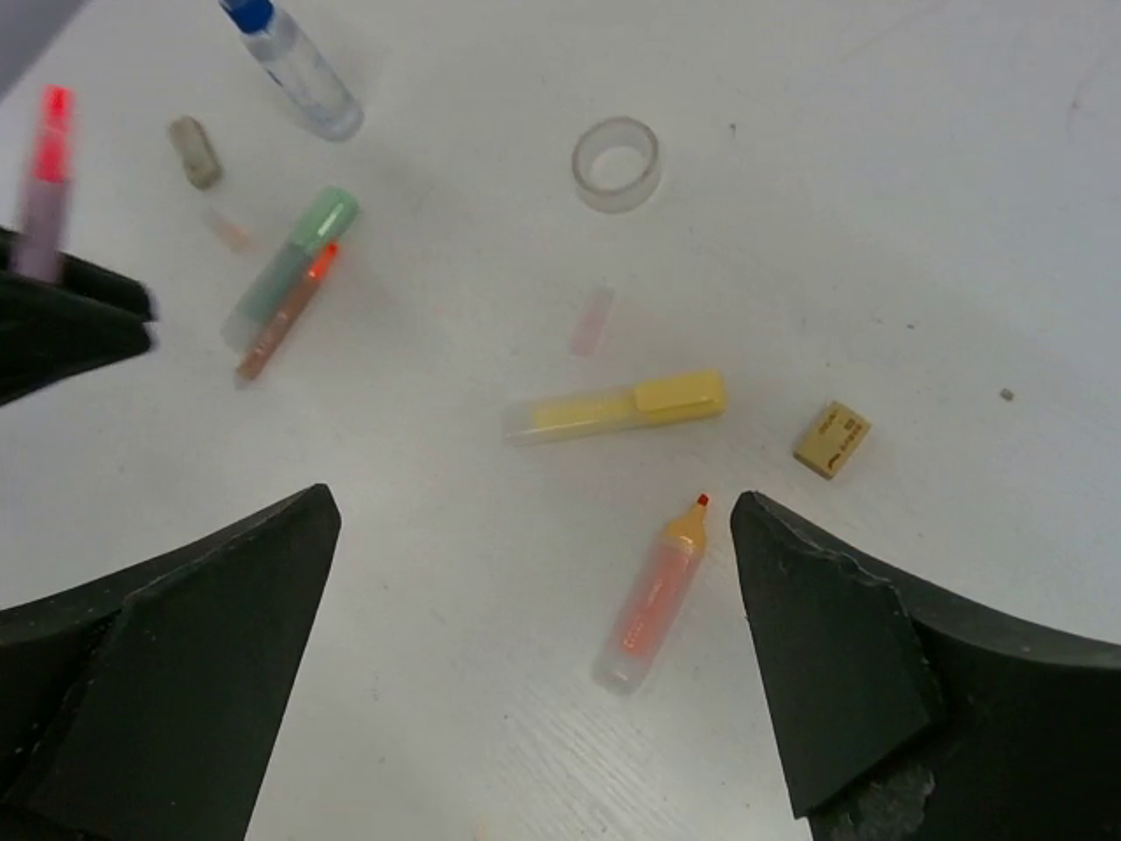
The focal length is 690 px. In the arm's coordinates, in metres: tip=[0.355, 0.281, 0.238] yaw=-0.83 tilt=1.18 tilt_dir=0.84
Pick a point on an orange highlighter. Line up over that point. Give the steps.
Orange highlighter: at (657, 587)
Where the gripper would land: (641, 575)
Error right in the picture ≈ 0.007 m
Error up in the picture ≈ -0.007 m
Picture right, in the arm's axes = (cos(yaw), sin(yaw)) = (cos(-0.83), sin(-0.83)) = (0.675, -0.738)
Picture up, in the arm's axes = (-sin(yaw), cos(yaw)) = (0.738, 0.675)
Move = error right × picture right + error up × picture up = 0.007 × (0.675, -0.738) + (-0.007) × (0.738, 0.675) = (0.000, -0.010) m
Target = tip + move = (0.355, 0.281) + (0.000, -0.010) = (0.355, 0.271) m
Length of the move = √(0.000² + (-0.010)²) = 0.010 m
Already lined up (within 0.02 m)? 0.010 < 0.02, so yes
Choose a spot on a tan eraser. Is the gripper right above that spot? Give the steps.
Tan eraser: at (832, 440)
Where the gripper would land: (641, 575)
Error right in the picture ≈ 0.095 m
Error up in the picture ≈ 0.064 m
Picture right, in the arm's axes = (cos(yaw), sin(yaw)) = (cos(-0.83), sin(-0.83)) = (0.675, -0.738)
Picture up, in the arm's axes = (-sin(yaw), cos(yaw)) = (0.738, 0.675)
Move = error right × picture right + error up × picture up = 0.095 × (0.675, -0.738) + 0.064 × (0.738, 0.675) = (0.111, -0.027) m
Target = tip + move = (0.355, 0.281) + (0.111, -0.027) = (0.466, 0.254) m
Length of the move = √(0.111² + (-0.027)²) = 0.114 m
Lined up (within 0.02 m)? 0.114 ≥ 0.02, so no
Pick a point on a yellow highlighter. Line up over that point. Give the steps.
Yellow highlighter: at (613, 409)
Where the gripper would land: (641, 575)
Error right in the picture ≈ -0.012 m
Error up in the picture ≈ 0.084 m
Picture right, in the arm's axes = (cos(yaw), sin(yaw)) = (cos(-0.83), sin(-0.83)) = (0.675, -0.738)
Picture up, in the arm's axes = (-sin(yaw), cos(yaw)) = (0.738, 0.675)
Move = error right × picture right + error up × picture up = -0.012 × (0.675, -0.738) + 0.084 × (0.738, 0.675) = (0.054, 0.066) m
Target = tip + move = (0.355, 0.281) + (0.054, 0.066) = (0.409, 0.347) m
Length of the move = √(0.054² + 0.066²) = 0.085 m
Already lined up (within 0.02 m)? 0.085 ≥ 0.02, so no
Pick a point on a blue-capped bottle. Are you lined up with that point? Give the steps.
Blue-capped bottle: at (289, 60)
Where the gripper would land: (641, 575)
Error right in the picture ≈ -0.188 m
Error up in the picture ≈ 0.285 m
Picture right, in the arm's axes = (cos(yaw), sin(yaw)) = (cos(-0.83), sin(-0.83)) = (0.675, -0.738)
Picture up, in the arm's axes = (-sin(yaw), cos(yaw)) = (0.738, 0.675)
Move = error right × picture right + error up × picture up = -0.188 × (0.675, -0.738) + 0.285 × (0.738, 0.675) = (0.083, 0.331) m
Target = tip + move = (0.355, 0.281) + (0.083, 0.331) = (0.438, 0.612) m
Length of the move = √(0.083² + 0.331²) = 0.341 m
Lined up (within 0.02 m)? 0.341 ≥ 0.02, so no
